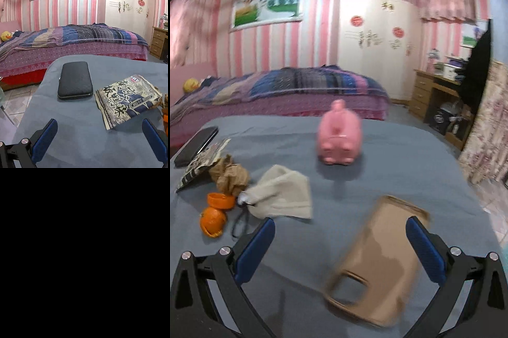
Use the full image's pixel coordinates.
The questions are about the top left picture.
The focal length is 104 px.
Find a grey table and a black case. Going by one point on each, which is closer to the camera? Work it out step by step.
Grey table: at (82, 152), depth: about 13.4 cm
Black case: at (75, 80), depth: about 25.0 cm
Compare the depths: 13.4 < 25.0
Closer to the camera: grey table
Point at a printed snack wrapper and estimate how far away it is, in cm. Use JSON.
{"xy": [126, 99], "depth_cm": 18.6}
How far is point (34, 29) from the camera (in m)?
2.019
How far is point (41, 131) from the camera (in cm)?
7.8
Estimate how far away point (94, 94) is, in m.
0.234
